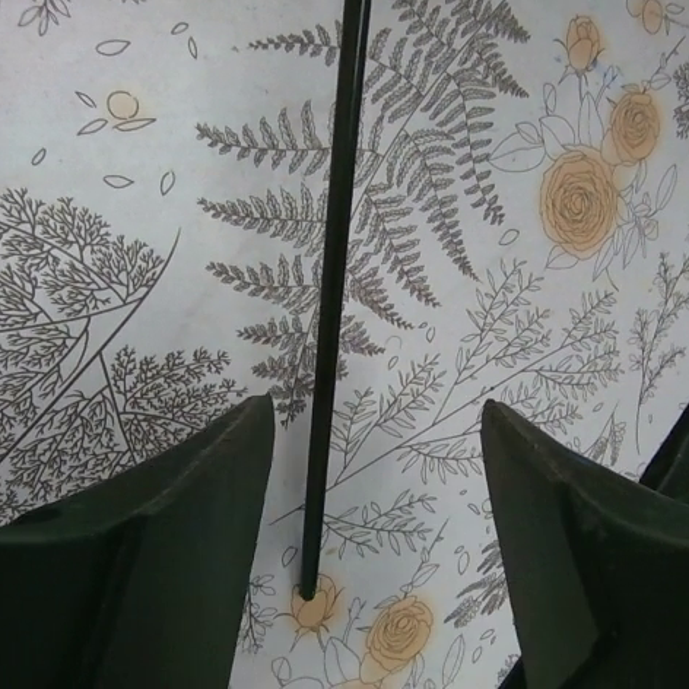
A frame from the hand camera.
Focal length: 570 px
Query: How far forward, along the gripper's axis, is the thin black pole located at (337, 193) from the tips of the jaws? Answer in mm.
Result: About 66 mm.
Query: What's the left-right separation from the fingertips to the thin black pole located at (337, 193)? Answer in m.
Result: Left 0.013 m.
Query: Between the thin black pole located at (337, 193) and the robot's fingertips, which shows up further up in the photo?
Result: The thin black pole located at (337, 193).
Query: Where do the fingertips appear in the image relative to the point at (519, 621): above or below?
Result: Above.
